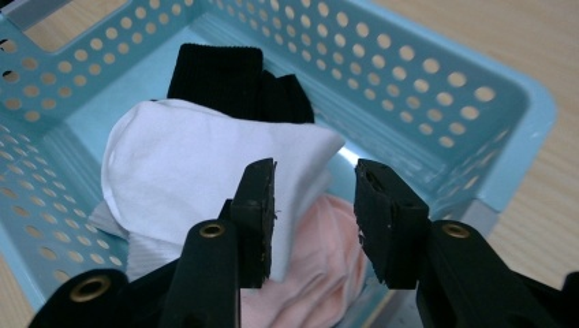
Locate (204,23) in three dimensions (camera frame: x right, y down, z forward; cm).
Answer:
(-8.2, -13.5, 28.5)

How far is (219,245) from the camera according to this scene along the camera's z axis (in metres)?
0.064

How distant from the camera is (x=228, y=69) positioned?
0.771ft

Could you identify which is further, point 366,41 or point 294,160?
point 366,41

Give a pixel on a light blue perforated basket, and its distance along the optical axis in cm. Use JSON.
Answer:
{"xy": [410, 67], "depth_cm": 16.9}

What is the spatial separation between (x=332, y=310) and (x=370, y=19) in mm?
162

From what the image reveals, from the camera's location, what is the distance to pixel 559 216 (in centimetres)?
18.6

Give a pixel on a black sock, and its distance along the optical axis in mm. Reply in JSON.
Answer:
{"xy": [219, 78], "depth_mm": 231}

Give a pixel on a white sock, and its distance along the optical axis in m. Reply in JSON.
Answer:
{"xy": [191, 157], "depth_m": 0.180}

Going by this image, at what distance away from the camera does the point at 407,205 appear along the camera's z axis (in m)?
0.073

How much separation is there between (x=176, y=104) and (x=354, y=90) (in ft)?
0.409

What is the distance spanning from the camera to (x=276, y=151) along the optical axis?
0.167 metres

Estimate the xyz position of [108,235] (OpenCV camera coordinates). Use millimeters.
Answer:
(-122, 49, 200)

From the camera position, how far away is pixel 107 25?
0.774 ft

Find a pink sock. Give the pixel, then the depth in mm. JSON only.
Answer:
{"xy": [332, 260], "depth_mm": 163}

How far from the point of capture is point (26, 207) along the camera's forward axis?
6.02 inches

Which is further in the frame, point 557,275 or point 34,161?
point 34,161

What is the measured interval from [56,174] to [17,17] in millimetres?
108

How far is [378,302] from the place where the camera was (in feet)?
0.360

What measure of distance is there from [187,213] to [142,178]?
0.035 meters

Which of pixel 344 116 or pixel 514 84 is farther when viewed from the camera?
pixel 344 116
